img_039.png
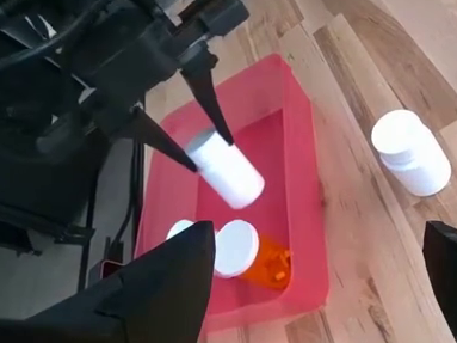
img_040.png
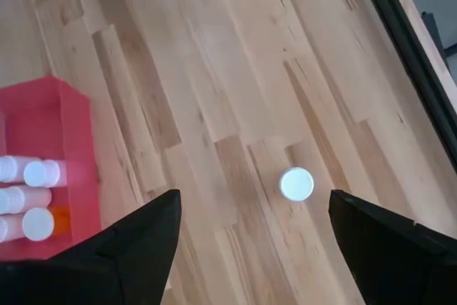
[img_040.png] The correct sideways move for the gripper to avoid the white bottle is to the right.
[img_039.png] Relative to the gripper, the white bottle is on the right.
